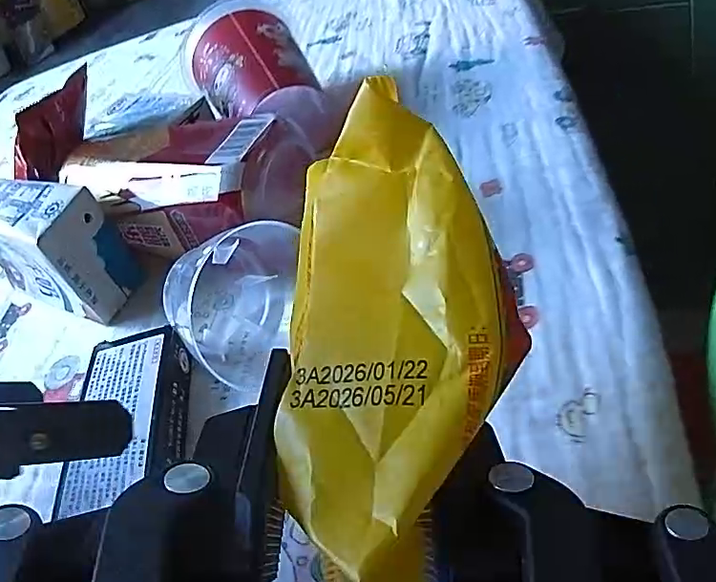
(1) What's the depth of the surface at (80, 563) in this frame?
[1] 12cm
[2] 4cm
[3] 7cm
Solution: 3
(2) What's the depth of the surface at (468, 366) in this frame?
[1] 9cm
[2] 37cm
[3] 18cm
Solution: 1
(3) What's the depth of the surface at (122, 90) in this frame?
[1] 14cm
[2] 115cm
[3] 28cm
[4] 57cm
Solution: 4
